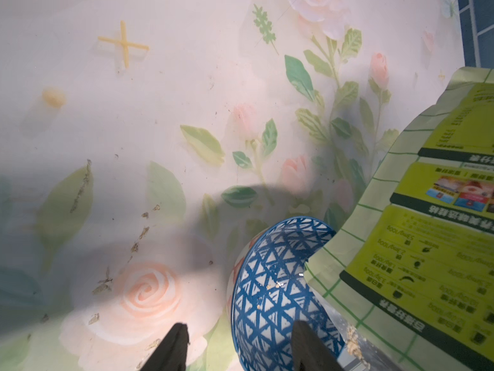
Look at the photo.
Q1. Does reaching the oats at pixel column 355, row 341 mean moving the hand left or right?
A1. Right

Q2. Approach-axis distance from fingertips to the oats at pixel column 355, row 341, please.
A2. 24 millimetres

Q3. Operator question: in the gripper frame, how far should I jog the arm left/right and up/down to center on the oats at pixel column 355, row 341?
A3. 75 millimetres to the right, 50 millimetres down

